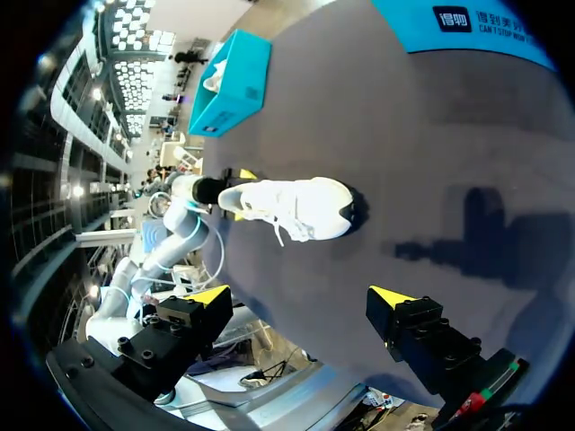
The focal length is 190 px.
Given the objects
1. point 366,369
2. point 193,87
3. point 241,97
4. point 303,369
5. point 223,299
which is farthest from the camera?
point 193,87

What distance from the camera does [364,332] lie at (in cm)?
28.6

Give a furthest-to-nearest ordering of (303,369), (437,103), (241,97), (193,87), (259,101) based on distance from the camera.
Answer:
(193,87), (303,369), (259,101), (241,97), (437,103)

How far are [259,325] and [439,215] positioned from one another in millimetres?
2461

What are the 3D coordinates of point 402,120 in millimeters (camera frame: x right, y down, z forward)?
(152, -148, 221)

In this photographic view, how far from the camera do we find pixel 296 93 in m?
0.369

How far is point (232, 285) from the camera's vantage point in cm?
67.3

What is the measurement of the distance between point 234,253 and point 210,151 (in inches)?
20.23

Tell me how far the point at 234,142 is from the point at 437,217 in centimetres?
63.5

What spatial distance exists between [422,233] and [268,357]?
2709mm

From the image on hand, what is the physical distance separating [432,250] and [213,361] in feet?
10.450

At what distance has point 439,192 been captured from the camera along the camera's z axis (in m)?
0.198

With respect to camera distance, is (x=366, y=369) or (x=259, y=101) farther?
(x=259, y=101)

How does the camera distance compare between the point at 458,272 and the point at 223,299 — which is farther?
the point at 458,272

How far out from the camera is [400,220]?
0.243 m

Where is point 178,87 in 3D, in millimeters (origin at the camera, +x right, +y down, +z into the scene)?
(-5202, -5693, 5277)

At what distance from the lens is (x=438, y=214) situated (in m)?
0.202

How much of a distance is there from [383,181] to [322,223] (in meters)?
0.111

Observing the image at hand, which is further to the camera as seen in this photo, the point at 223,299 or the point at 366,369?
the point at 366,369

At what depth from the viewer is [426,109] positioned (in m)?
0.191

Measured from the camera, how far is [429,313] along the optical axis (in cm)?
6.4

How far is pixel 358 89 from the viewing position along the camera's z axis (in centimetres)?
26.3

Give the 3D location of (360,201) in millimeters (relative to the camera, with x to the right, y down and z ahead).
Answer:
(96, -30, 288)
